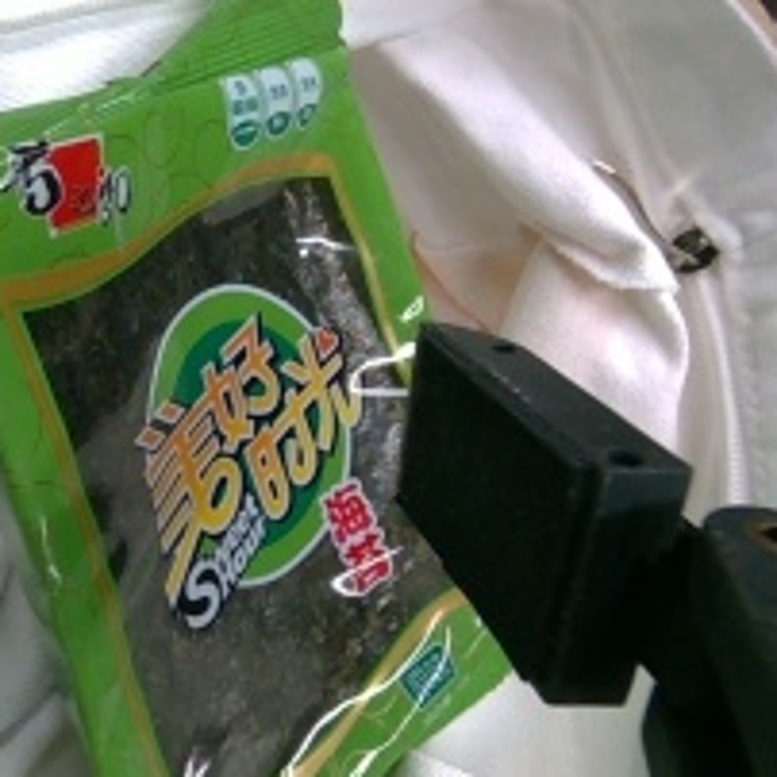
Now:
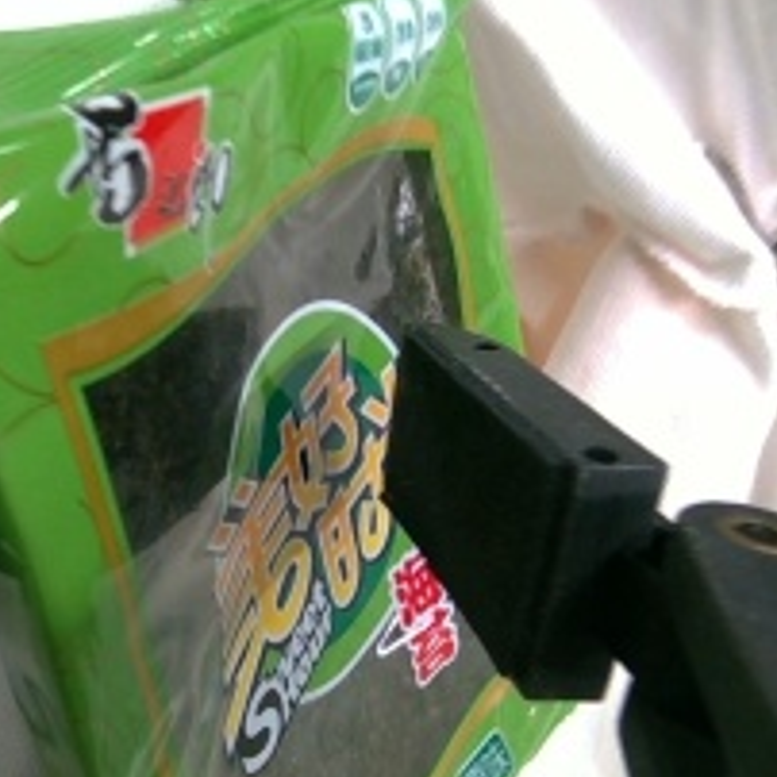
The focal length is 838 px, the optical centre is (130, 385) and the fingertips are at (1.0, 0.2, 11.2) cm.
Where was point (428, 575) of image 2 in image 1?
[360, 507]
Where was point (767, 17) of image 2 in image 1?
[630, 60]
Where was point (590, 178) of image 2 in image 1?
[506, 198]
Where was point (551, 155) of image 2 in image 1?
[478, 183]
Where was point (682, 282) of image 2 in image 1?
[587, 271]
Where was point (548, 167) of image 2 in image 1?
[478, 193]
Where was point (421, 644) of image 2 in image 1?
[354, 560]
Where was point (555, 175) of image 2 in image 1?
[486, 199]
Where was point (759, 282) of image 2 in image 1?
[651, 266]
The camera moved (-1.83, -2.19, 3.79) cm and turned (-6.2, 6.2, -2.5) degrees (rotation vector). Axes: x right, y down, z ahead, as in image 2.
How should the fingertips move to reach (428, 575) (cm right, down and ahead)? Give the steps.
Same point in image 1: (360, 507)
Lens distortion: small
Without the rotation = (360, 507) rotated by (6.2, -6.2, 2.5) degrees = (260, 421)
Disparity in x = 260 - 428 = -168 px
Pixels from centre = 260 - 130 = 130 px
Depth = (focal length · move right - pixels from centre · move ahead) / disparity = (838 · (-1.83) - 130 · 3.79) / (-168) = (-1533.54 - 492.7) / (-168) = -2026.24 / (-168) = 12.1 cm
Right of the camera = (x - centre x) · depth / focal length = (428 - 130) · 12.1 / 838 = 4.3 cm
Down from the camera = (y - centre y) · depth / focal length = (575 - 385) · 12.1 / 838 = 2.7 cm
From the fingertips = (right, down, depth) - fingertips = (4.3, 2.7, 12.1) - (1.0, 0.2, 11.2) = (3.3, 2.5, 0.9) cm
Between the fingers? no
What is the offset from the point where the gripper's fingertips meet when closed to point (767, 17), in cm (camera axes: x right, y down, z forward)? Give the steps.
Same point in image 1: (630, 60)
Lens distortion: small
Without the rotation = (630, 60) rotated by (6.2, -6.2, 2.5) degrees = (549, -6)
Disparity in x = 549 - 767 = -218 px
Pixels from centre = 549 - 130 = 419 px
Depth = (focal length · move right - pixels from centre · move ahead) / disparity = (838 · (-1.83) - 419 · 3.79) / (-218) = (-1533.54 - 1588.01) / (-218) = -3121.55 / (-218) = 14.3 cm
Right of the camera ≈ 11.0 cm
Down from the camera ≈ -6.4 cm
From the fingertips = (right, down, depth) - fingertips = (11.0, -6.4, 14.3) - (1.0, 0.2, 11.2) = (10.0, -6.6, 3.1) cm
Between the fingers? no
